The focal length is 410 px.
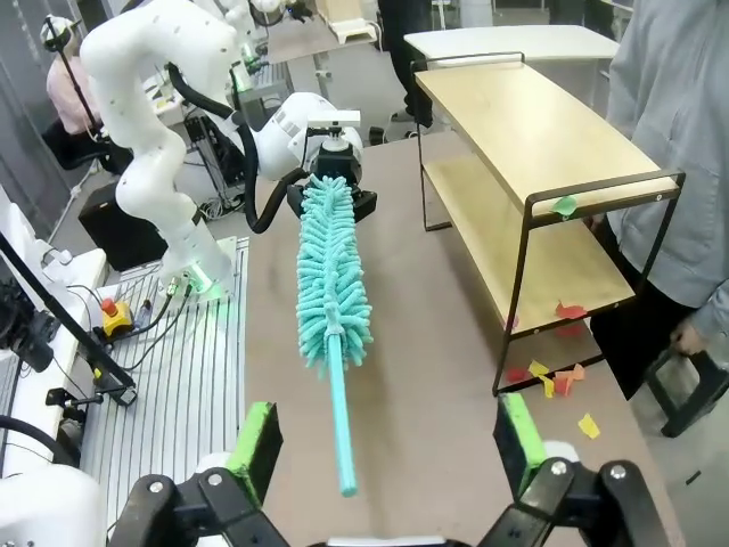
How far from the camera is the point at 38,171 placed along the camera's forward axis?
289.5 centimetres

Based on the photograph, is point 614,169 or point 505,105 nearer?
point 614,169

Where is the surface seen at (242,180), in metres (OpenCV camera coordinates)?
(-0.771, -0.650, 2.486)

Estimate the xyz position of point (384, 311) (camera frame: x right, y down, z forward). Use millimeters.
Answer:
(38, 52, 732)

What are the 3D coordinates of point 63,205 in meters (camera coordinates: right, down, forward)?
(-2.966, -0.762, 3.251)

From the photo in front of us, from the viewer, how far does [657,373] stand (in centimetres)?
131.6

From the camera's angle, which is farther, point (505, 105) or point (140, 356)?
point (140, 356)

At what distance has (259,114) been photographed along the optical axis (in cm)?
256.8

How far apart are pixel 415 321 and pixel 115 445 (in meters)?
0.723

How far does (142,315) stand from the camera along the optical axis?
1016 millimetres

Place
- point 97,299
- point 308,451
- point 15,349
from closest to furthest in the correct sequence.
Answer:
point 308,451 → point 15,349 → point 97,299

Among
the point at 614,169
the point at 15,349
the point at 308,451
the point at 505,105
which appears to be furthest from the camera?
the point at 15,349

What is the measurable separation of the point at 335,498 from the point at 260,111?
262.7 cm

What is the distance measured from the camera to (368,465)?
549 millimetres

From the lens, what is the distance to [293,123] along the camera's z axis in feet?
2.292

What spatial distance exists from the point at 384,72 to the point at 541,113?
3.830 metres

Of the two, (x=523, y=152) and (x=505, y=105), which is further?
(x=505, y=105)

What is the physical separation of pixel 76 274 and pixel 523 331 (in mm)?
1207

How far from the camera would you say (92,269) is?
3.426 feet

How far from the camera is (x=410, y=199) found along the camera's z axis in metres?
0.936

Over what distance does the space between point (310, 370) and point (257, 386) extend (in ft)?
0.310

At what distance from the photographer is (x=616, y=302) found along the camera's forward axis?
47.2 cm

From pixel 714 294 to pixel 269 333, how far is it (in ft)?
2.789
